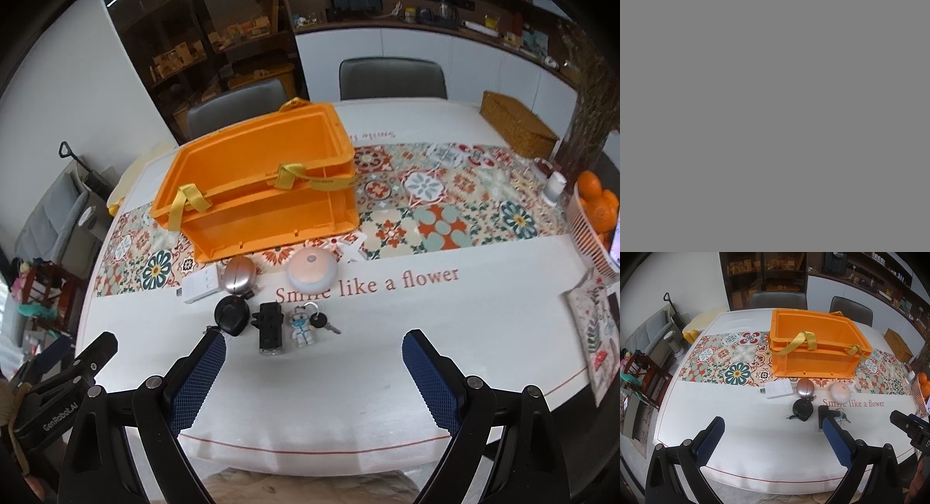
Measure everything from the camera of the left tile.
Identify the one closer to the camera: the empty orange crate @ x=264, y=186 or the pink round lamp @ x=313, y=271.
empty orange crate
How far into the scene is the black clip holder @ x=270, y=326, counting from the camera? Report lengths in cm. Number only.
30.8
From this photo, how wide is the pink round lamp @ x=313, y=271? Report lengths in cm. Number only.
7.2
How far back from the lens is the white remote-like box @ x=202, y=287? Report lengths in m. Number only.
0.363
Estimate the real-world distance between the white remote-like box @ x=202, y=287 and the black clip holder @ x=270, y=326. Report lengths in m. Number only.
0.144
